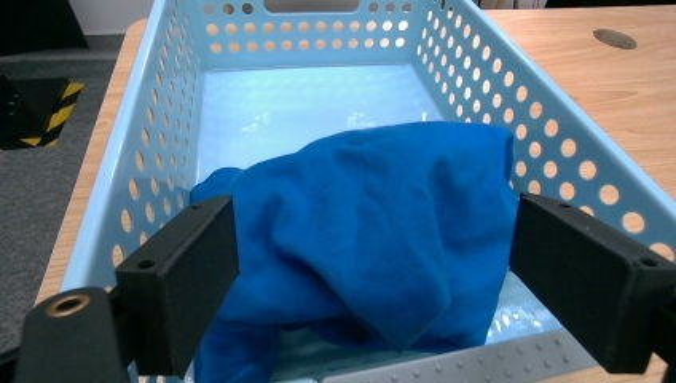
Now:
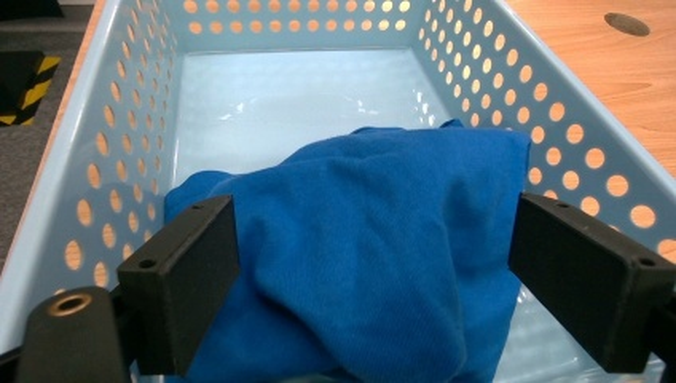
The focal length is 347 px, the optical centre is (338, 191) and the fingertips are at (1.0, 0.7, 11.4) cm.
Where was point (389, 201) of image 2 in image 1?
[384, 176]
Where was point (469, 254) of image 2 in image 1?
[456, 227]
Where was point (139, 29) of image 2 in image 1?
[171, 48]
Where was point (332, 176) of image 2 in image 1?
[336, 159]
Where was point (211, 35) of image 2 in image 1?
[229, 55]
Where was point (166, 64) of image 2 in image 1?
[191, 79]
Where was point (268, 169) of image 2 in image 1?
[284, 156]
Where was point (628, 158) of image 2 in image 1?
[597, 147]
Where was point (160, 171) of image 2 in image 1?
[186, 168]
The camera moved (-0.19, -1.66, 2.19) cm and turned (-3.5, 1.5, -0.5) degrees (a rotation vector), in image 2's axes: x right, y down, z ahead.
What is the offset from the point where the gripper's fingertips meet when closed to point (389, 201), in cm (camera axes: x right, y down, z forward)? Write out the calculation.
Match in image 1: (384, 176)
Lens distortion: small
Without the rotation = (384, 176) rotated by (3.5, -1.5, 0.5) degrees = (375, 155)
Shift in y = 155 - 201 = -46 px
Pixels from centre = 155 - 191 = -36 px
Depth = (focal length × move down - pixels from centre × move ahead) / shift = (347 × (-1.66) - (-36) × 2.19) / (-46) = (-576.02 - (-78.84)) / (-46) = -497.18 / (-46) = 10.8 cm
Right of the camera = (x - centre x) × depth / focal length = (389 - 338) × 10.8 / 347 = 1.6 cm
Down from the camera = (y - centre y) × depth / focal length = (201 - 191) × 10.8 / 347 = 0.3 cm
Offset = (right, down, depth) - fingertips = (1.6, 0.3, 10.8) - (1.0, 0.7, 11.4) = (0.6, -0.4, -0.6) cm
Would closing now pinch that exact spot? yes
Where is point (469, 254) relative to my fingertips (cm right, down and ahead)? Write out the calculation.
Match in image 1: (456, 227)
Lens distortion: small
Without the rotation = (456, 227) rotated by (3.5, -1.5, 0.5) degrees = (445, 206)
Shift in y = 206 - 254 = -48 px
Pixels from centre = 206 - 191 = 15 px
Depth = (focal length × move down - pixels from centre × move ahead) / shift = (347 × (-1.66) - 15 × 2.19) / (-48) = (-576.02 - 32.85) / (-48) = -608.87 / (-48) = 12.7 cm
Right of the camera = (x - centre x) × depth / focal length = (469 - 338) × 12.7 / 347 = 4.8 cm
Down from the camera = (y - centre y) × depth / focal length = (254 - 191) × 12.7 / 347 = 2.3 cm
Offset = (right, down, depth) - fingertips = (4.8, 2.3, 12.7) - (1.0, 0.7, 11.4) = (3.8, 1.6, 1.3) cm
Would closing now pinch that exact spot? no
